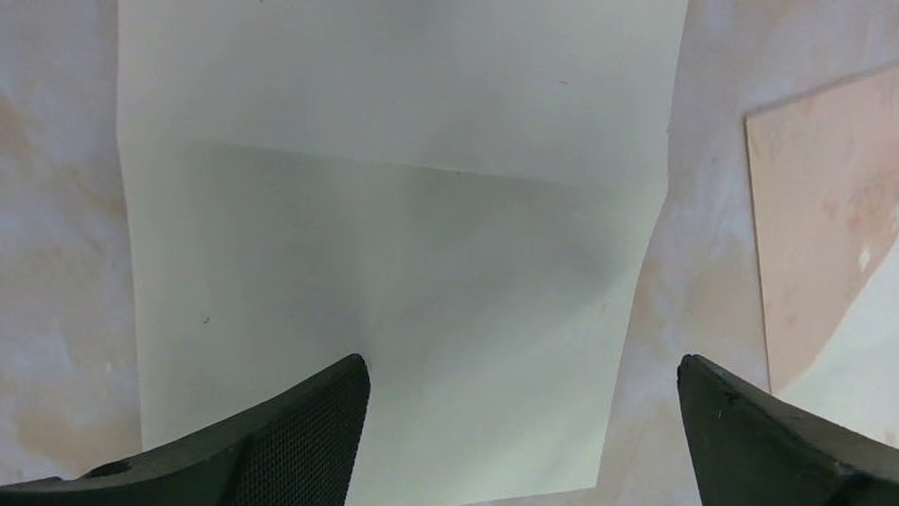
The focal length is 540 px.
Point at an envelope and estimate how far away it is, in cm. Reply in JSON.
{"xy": [882, 214], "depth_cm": 21.3}
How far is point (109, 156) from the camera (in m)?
0.12
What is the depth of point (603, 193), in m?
0.17
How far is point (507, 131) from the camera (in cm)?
15.0
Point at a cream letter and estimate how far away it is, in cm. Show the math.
Pixel: (397, 225)
Edges: (132, 259), (642, 259)
Size in the image = 642 − 132 = 510 px
Physical size ≈ 14.1 cm
Distance = focal length × physical size ÷ size in the image = 540 × 14.1 ÷ 510 = 14.9 cm
